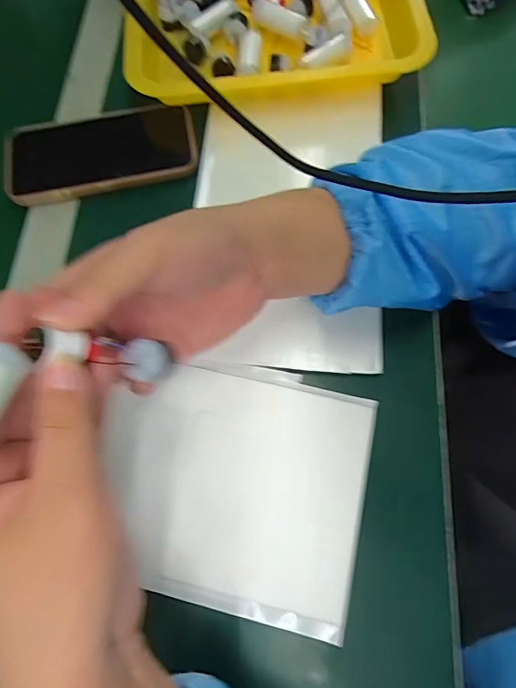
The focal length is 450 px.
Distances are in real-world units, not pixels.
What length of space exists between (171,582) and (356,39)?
46.4cm

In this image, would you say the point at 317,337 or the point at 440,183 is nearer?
the point at 440,183

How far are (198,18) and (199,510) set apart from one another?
427 mm

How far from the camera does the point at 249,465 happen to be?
308 mm

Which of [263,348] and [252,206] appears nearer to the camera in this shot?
[252,206]

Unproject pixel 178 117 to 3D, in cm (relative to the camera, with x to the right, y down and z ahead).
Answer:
(-7.2, -20.6, 40.4)

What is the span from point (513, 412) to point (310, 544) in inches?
6.25

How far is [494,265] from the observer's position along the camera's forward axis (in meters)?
0.300

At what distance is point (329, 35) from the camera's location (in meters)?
0.396

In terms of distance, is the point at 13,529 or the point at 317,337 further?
the point at 317,337

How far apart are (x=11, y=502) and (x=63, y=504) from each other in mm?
17

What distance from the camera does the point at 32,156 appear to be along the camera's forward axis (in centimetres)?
39.7

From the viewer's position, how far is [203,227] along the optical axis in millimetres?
231

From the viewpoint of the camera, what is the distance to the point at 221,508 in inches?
11.71

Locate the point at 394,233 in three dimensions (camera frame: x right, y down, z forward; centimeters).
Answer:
(8.2, -6.7, 26.9)

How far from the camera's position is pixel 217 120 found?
0.392 meters

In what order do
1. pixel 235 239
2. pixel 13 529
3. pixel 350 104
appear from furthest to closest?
pixel 350 104, pixel 235 239, pixel 13 529

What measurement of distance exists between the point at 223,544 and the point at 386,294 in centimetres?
18.8

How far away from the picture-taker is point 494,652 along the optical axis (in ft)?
0.793

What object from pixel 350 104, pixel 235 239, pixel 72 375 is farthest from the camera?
pixel 350 104

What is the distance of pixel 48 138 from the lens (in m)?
0.401

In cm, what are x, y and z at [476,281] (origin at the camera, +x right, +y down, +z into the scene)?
(15.2, -4.3, 31.2)

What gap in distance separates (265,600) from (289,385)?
0.135 meters
